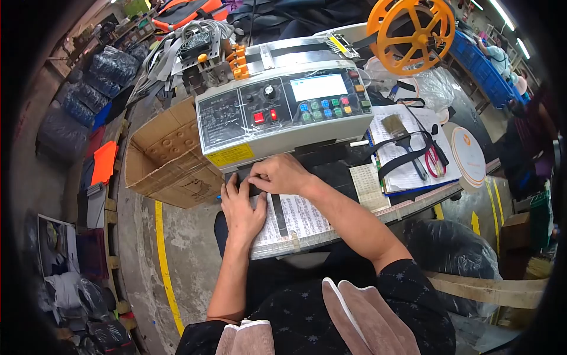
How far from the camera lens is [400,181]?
0.419 metres

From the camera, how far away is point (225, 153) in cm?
39.0

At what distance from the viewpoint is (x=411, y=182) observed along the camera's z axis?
0.416 m

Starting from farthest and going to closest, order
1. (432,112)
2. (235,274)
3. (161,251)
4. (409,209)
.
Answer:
(161,251)
(432,112)
(409,209)
(235,274)

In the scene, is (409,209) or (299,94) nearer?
(299,94)

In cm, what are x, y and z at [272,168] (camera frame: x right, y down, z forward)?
(-3.2, -2.9, 38.2)

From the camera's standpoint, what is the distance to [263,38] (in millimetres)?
524

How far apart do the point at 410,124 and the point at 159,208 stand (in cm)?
167.3

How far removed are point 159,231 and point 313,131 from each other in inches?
55.16

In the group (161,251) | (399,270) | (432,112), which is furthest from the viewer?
(161,251)

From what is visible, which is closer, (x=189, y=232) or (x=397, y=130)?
(x=397, y=130)

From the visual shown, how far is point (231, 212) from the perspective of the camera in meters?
0.401

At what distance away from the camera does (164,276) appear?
1.038 m

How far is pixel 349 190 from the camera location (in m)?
0.444

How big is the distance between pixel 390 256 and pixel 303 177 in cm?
25.9

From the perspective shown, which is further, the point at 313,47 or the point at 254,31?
the point at 254,31

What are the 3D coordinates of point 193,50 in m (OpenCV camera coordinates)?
(-0.203, -0.283, 0.276)

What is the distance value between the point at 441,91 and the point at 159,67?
48.16 inches

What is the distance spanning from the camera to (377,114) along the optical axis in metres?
0.490

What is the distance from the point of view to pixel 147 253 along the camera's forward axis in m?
1.105

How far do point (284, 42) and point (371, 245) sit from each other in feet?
1.846

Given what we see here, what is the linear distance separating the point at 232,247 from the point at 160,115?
1.955ft

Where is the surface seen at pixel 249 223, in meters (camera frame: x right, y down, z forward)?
(-0.083, 0.091, 0.384)
